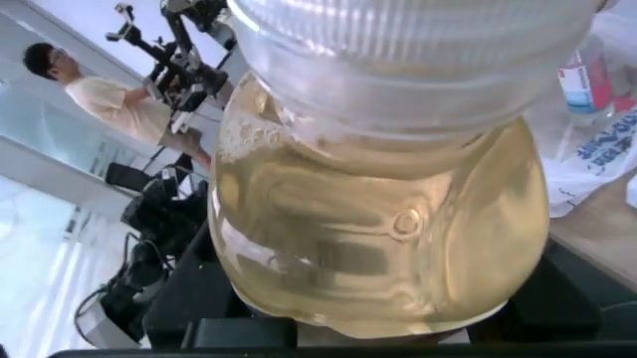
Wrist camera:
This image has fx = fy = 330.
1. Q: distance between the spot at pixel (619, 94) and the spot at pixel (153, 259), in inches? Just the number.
31.1
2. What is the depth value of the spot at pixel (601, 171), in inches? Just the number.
16.6
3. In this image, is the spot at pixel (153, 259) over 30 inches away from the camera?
No
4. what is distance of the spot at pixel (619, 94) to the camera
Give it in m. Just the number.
0.455
